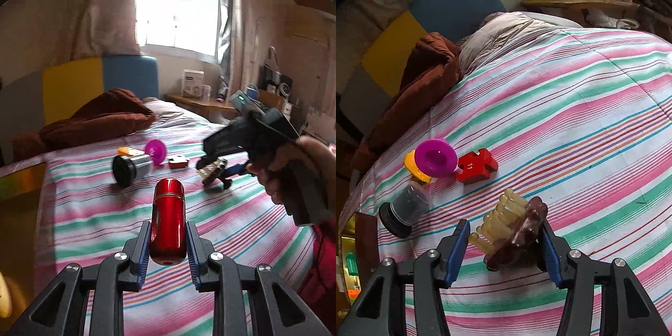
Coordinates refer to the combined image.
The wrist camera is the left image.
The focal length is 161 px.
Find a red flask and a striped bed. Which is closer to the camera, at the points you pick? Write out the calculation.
Red flask: pixel (168, 222), depth ≈ 10.6 cm
Striped bed: pixel (237, 225), depth ≈ 22.7 cm
Depths: 10.6 < 22.7
Closer to the camera: red flask
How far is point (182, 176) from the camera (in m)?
0.33
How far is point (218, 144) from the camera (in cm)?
21.2
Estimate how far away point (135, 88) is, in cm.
87.8
